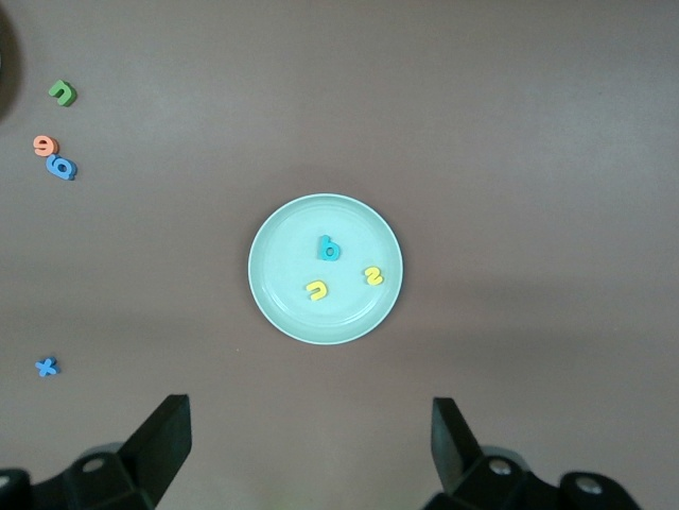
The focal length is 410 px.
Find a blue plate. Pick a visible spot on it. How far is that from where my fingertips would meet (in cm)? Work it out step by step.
Where the fingertips would meet: pixel (315, 406), depth ≈ 16.4 cm
Blue plate: pixel (321, 238), depth ≈ 54.0 cm
Forward = object depth − fingertip depth = 54.0 − 16.4 = 37.6 cm
Right of the fingertips ≈ -1.6 cm
Down from the fingertips ≈ -8.4 cm
Distance = √(forward² + right² + down²) = √(37.6² + (-1.6)² + (-8.4)²) = 38.6 cm
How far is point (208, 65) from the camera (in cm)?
50.7
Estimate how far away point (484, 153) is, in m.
0.53
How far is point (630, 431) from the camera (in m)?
0.60
